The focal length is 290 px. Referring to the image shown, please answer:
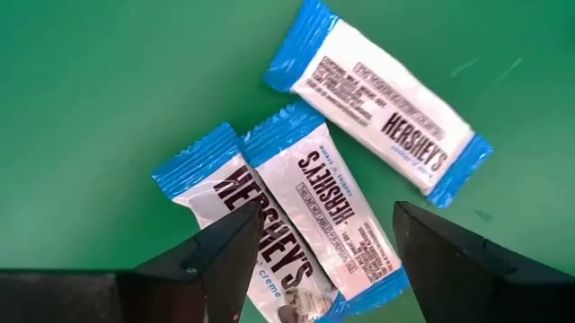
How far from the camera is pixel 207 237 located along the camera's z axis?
0.249ft

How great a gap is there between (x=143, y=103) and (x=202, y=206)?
41mm

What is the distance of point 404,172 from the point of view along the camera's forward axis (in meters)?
0.115

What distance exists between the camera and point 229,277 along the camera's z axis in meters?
0.076

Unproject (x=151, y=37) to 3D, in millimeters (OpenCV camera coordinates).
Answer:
(-46, -42, 95)

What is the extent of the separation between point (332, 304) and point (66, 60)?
132 millimetres

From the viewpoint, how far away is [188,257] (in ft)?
0.216

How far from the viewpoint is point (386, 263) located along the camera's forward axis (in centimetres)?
11.8

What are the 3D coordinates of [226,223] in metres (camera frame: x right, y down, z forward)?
(-0.019, 0.017, 0.085)

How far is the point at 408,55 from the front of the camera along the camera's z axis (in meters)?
0.111

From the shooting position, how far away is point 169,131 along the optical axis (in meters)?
0.103

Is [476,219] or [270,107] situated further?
[476,219]

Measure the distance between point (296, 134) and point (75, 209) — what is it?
0.277 feet

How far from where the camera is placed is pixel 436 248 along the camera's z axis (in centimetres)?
7.4

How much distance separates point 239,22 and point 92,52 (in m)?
0.049

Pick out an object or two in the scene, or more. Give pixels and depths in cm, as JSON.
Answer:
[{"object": "outer packet", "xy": [201, 178], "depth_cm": 10.4}]

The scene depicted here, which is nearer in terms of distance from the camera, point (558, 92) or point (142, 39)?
point (142, 39)
